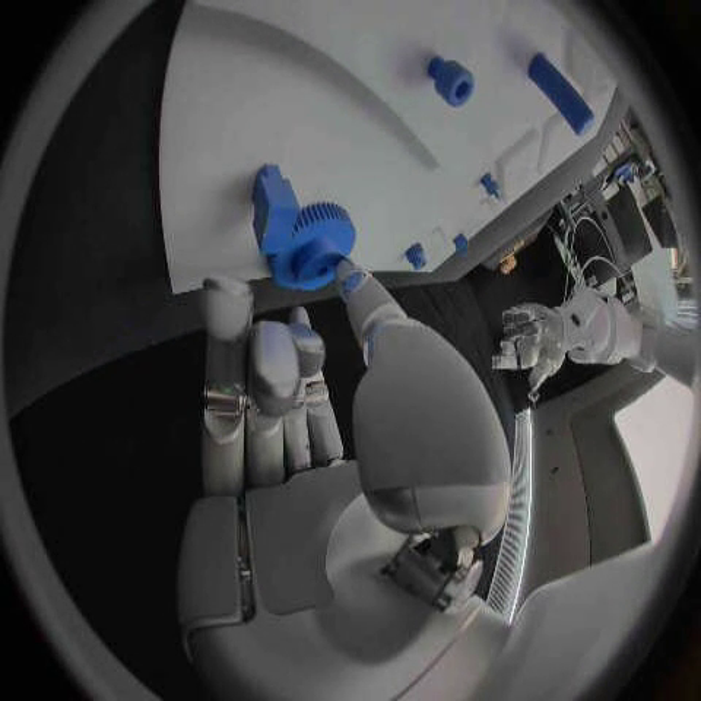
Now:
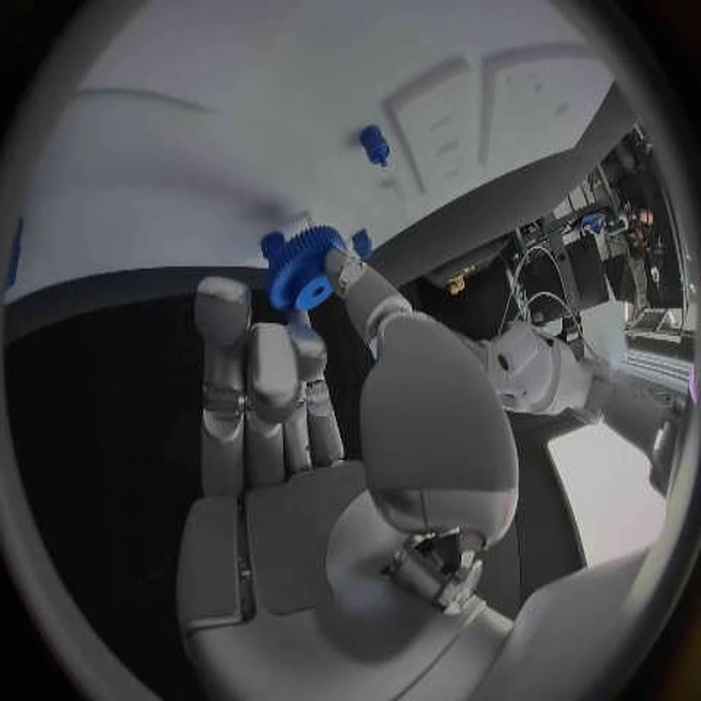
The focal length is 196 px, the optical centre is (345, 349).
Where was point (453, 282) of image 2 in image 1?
[504, 261]
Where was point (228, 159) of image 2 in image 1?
[420, 195]
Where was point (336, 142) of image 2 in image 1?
[468, 183]
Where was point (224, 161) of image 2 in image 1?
[418, 196]
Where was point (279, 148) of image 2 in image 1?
[444, 189]
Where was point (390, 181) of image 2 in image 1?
[484, 198]
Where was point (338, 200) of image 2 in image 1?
[455, 216]
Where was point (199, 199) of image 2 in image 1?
[394, 218]
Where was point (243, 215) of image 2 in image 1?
[408, 230]
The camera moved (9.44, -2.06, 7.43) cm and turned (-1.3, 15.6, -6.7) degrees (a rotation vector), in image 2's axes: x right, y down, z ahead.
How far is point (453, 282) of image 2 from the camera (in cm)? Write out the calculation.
In image 1: (504, 261)
Lens distortion: too large to triangulate
Estimated depth ≈ 170.7 cm
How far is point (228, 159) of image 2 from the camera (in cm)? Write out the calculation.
In image 1: (420, 195)
Lens distortion: too large to triangulate
Estimated depth ≈ 7.2 cm
